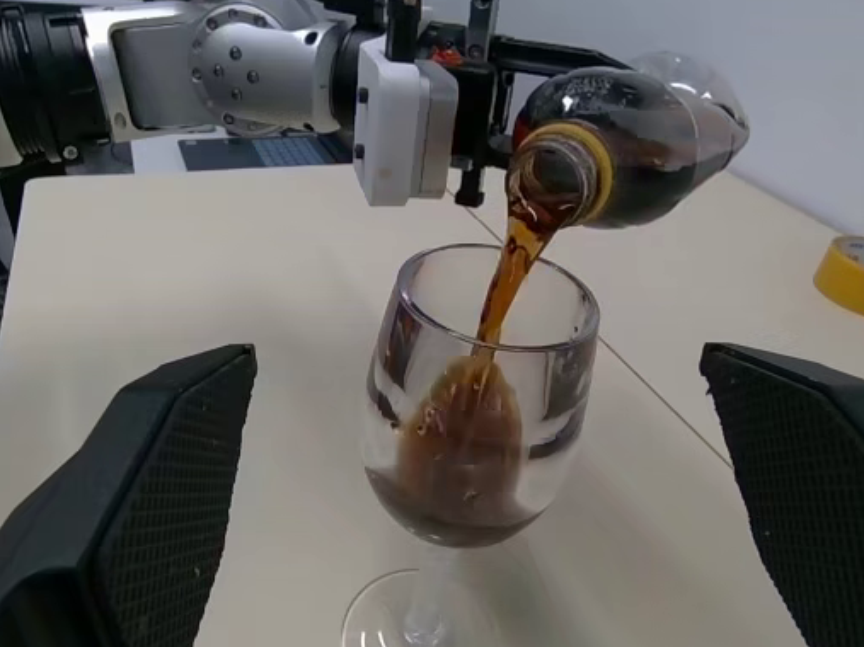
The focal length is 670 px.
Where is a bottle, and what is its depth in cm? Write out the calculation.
Position in the image: (614, 143)
Edges: (609, 69), (642, 224)
Apparent span = √((642 - 609)² + (224 - 69)²) = 158 px
True span ≈ 5.0 cm
Distance = focal length · true span / apparent span = 670 · 5.0 / 158 = 21.2 cm
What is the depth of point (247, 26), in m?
0.281
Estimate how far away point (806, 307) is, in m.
0.578
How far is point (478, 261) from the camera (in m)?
0.213
